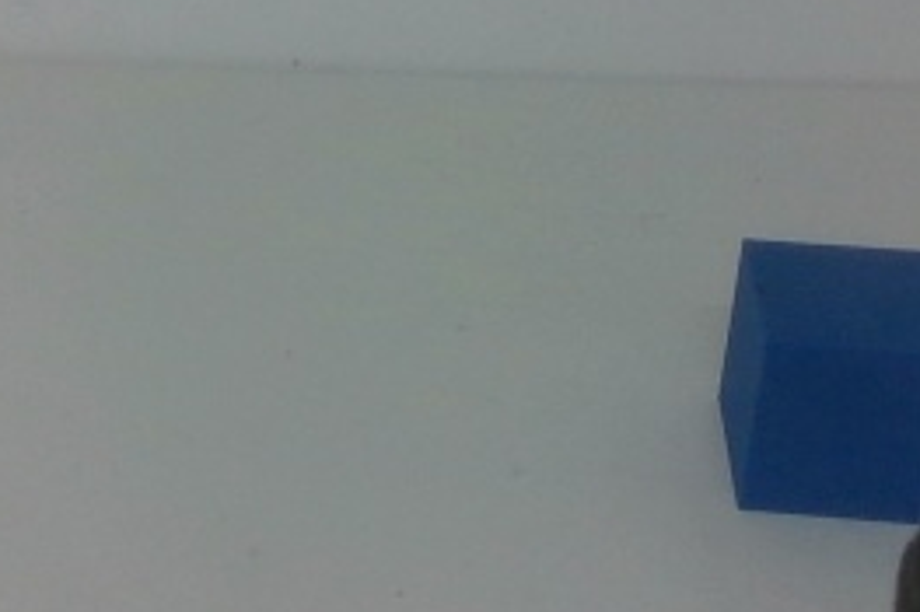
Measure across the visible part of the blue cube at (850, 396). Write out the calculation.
Actual size ≈ 6.7 cm
Edge pixels: (840, 517), (863, 249)
Size in the image = √((863 - 840)² + (517 - 249)²) = 269 px
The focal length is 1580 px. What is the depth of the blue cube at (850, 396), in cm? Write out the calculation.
Depth = focal length · actual size / size in the image = 1580 · 6.7 / 269 = 39.4 cm
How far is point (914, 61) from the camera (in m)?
0.622
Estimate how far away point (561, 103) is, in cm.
61.1
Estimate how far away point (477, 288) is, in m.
0.488
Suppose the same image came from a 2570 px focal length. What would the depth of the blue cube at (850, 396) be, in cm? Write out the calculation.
Depth = focal length · actual size / size in the image = 2570 · 6.7 / 269 = 64.0 cm
